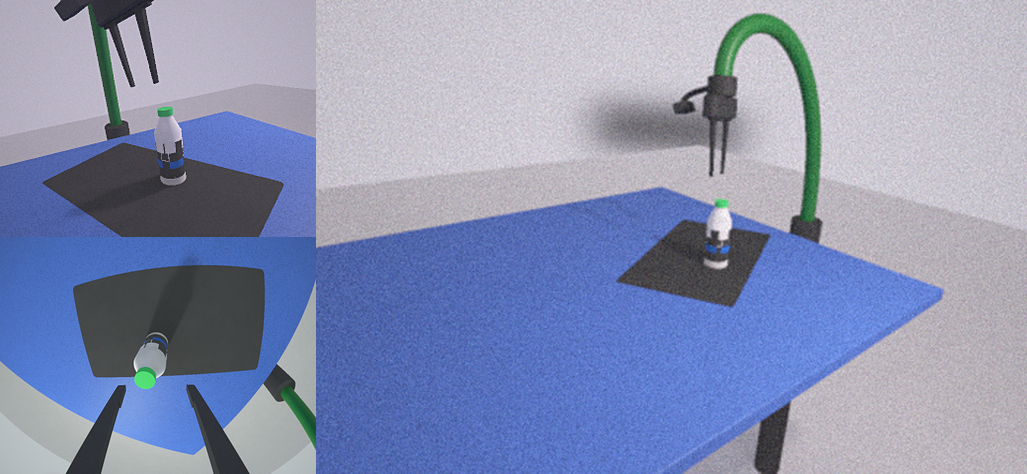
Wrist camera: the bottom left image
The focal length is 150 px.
Which is nearest the camera out of the bottle at pixel x=151, y=360 and the point at x=154, y=263?
bottle at pixel x=151, y=360
Could you estimate how far the point at x=240, y=311 is from the camera, in cm? Digits only.
29.8
Depth reading at the point at x=187, y=399, in cm? Digits only.
41.1
Tell me how far into the scene the point at x=220, y=276 sits, measured from the camera. (Unit: cm) Digits only.
27.4
As seen in the photo, which lies farther from the camera: the point at x=156, y=388 or the point at x=110, y=263?
point at x=156, y=388
